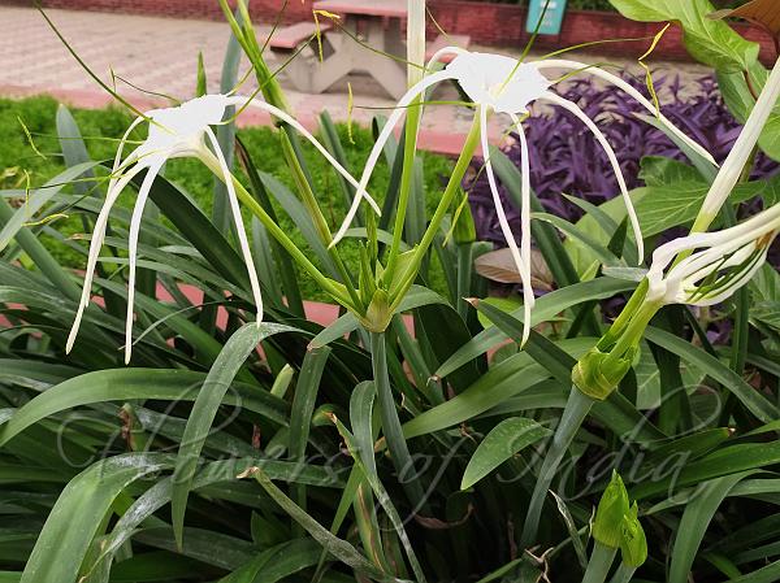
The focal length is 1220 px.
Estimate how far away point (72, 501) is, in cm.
57.5
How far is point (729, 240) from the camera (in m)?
0.457
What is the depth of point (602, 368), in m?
0.518
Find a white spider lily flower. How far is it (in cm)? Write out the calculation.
Pixel: (511, 101)
Edges: (399, 101), (711, 159)
Size in pixels = sqrt((711 - 399)^2 + (159 - 101)^2) = 317 px
Actual size: about 12.1 cm
Distance = focal length * actual size / size in pixels = 1220 * 12.1 / 317 = 46.6 cm
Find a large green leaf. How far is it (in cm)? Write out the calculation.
Pixel: (211, 408)
Edges: (177, 540), (252, 322)
Size in pixels = sqrt((252 - 177)^2 + (540 - 322)^2) = 231 px
Actual size: about 11.3 cm
Distance = focal length * actual size / size in pixels = 1220 * 11.3 / 231 = 59.7 cm
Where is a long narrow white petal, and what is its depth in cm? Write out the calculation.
Pixel: (506, 229)
Edges: (480, 109), (527, 340)
Size in pixels = sqrt((527 - 480)^2 + (340 - 109)^2) = 236 px
Actual size: about 8.3 cm
Distance = focal length * actual size / size in pixels = 1220 * 8.3 / 236 = 42.9 cm
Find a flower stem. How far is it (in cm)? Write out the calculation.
Pixel: (440, 210)
Edges: (394, 308), (479, 118)
Size in pixels = sqrt((479 - 394)^2 + (308 - 118)^2) = 208 px
Actual size: about 8.6 cm
Distance = focal length * actual size / size in pixels = 1220 * 8.6 / 208 = 50.4 cm
